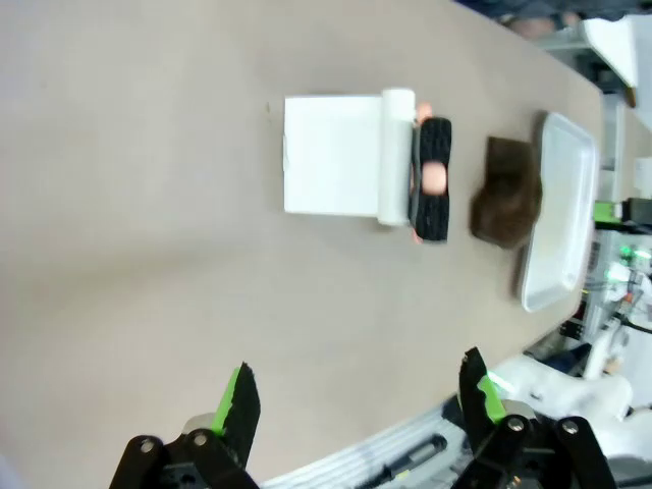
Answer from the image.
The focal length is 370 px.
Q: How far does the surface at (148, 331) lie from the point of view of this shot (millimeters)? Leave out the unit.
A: 291
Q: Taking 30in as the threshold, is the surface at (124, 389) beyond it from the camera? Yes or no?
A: no
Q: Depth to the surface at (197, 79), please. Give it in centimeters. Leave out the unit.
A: 26.6
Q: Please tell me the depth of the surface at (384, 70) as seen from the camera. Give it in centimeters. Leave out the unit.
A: 35.7
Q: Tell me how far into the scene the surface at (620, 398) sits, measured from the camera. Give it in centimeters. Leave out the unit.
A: 65.7
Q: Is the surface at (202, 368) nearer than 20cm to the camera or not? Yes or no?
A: no
